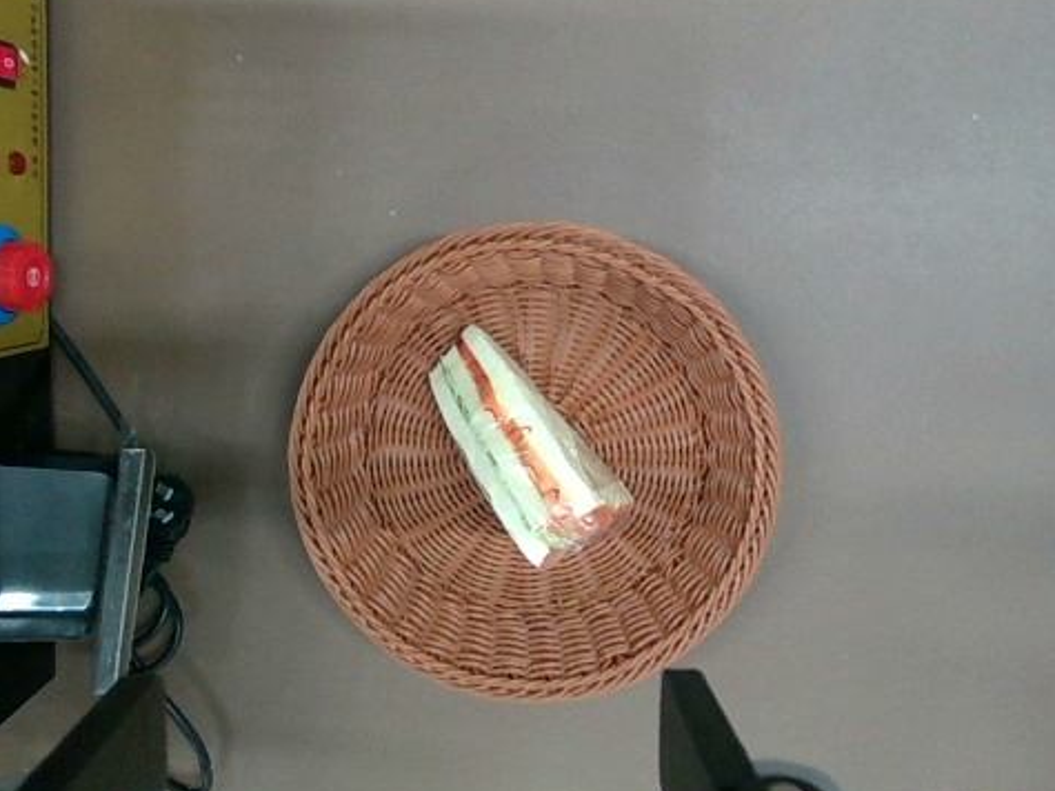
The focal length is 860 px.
* **distance camera to the sandwich (inches):** 18.3
* **distance camera to the round reddish-brown basket (inches):** 21.4
* **the round reddish-brown basket width estimate (inches):** 11.5
* **Distance (the sandwich at (529, 449), the round reddish-brown basket at (687, 572)) (inches):** 6.1
